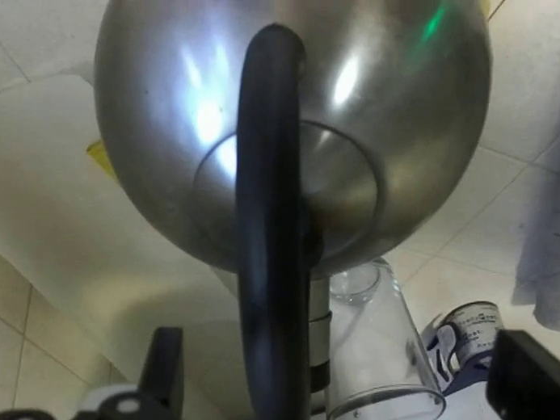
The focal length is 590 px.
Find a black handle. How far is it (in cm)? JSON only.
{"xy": [272, 220], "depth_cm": 15.1}
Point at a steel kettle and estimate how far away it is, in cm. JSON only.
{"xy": [291, 110], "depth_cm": 16.1}
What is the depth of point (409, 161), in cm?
23.4
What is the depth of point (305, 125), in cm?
21.6
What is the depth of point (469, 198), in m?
0.45
